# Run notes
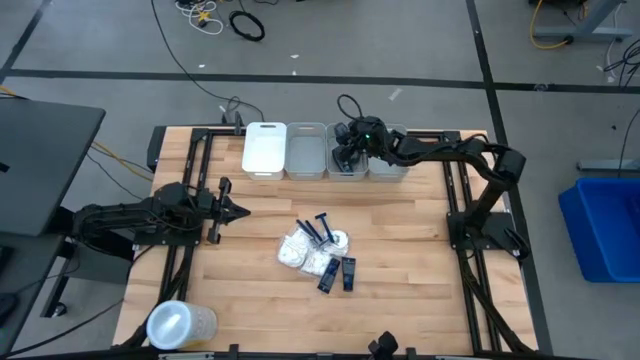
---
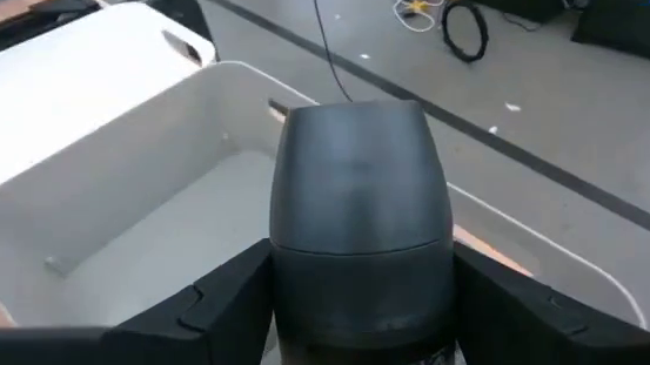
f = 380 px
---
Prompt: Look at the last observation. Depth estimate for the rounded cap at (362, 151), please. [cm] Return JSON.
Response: {"estimate_cm": 8.4}

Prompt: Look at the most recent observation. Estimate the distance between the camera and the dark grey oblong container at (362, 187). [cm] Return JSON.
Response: {"estimate_cm": 8.2}

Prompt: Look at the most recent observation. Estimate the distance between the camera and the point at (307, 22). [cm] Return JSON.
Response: {"estimate_cm": 205.9}

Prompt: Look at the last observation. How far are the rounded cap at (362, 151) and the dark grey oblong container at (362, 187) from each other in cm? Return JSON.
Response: {"estimate_cm": 0.8}

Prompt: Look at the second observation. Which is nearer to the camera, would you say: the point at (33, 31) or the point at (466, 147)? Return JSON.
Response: {"estimate": "point at (33, 31)"}

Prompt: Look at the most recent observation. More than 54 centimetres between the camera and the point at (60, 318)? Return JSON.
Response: {"estimate": false}

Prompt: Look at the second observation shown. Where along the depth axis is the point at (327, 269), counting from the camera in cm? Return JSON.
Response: {"estimate_cm": 8.0}

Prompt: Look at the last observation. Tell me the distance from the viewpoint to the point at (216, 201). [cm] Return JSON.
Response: {"estimate_cm": 27.7}

